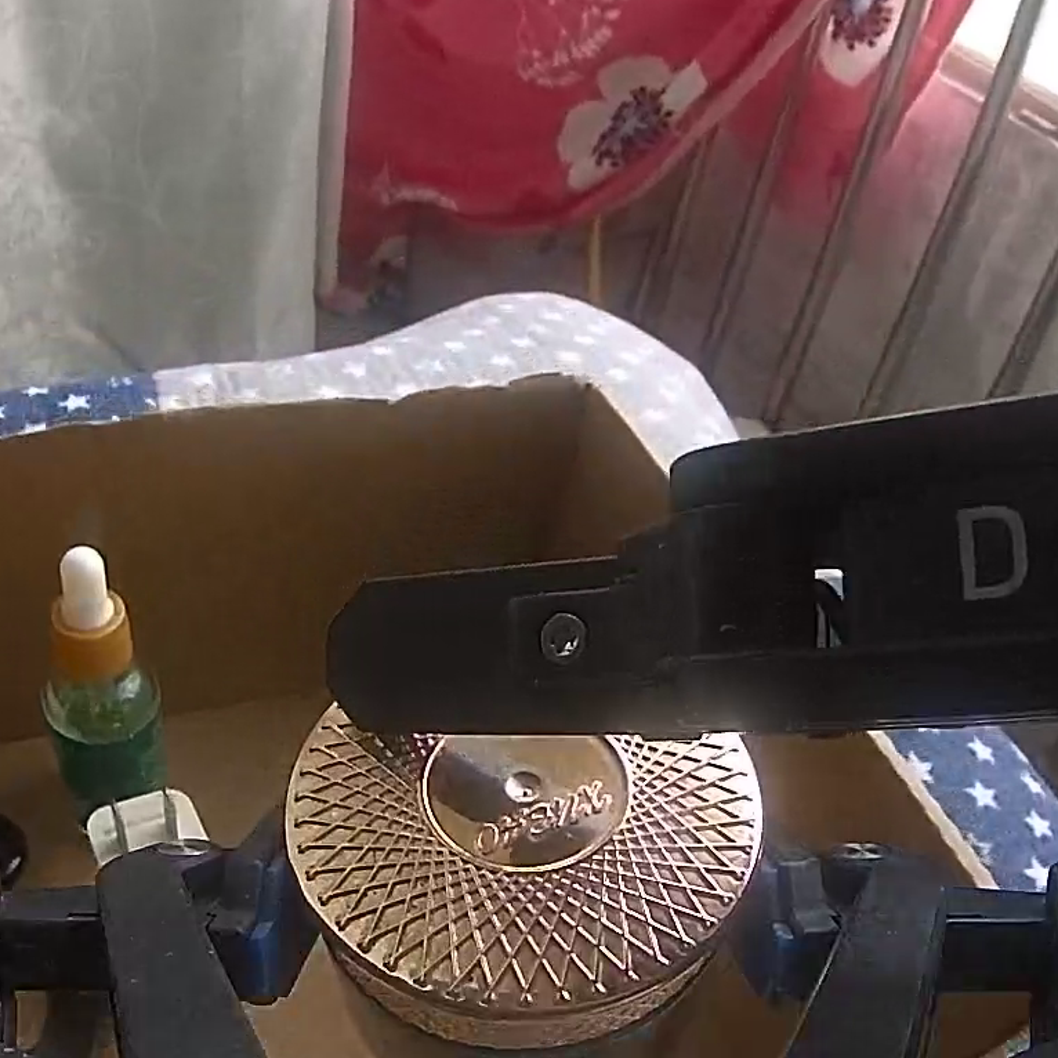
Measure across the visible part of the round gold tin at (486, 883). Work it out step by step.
True span ≈ 4.8 cm
Edge pixels: (293, 869), (735, 903)
Apparent span = √((735 - 293)² + (903 - 869)²) = 443 px
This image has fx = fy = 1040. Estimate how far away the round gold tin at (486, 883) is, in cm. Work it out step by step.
Depth = focal length × true span / apparent span = 1040 × 4.8 / 443 = 11.3 cm
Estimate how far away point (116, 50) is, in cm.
83.4
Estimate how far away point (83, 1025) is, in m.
0.225
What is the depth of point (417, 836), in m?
0.113
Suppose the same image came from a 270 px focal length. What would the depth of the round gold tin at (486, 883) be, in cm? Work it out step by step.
Depth = focal length × true span / apparent span = 270 × 4.8 / 443 = 2.9 cm
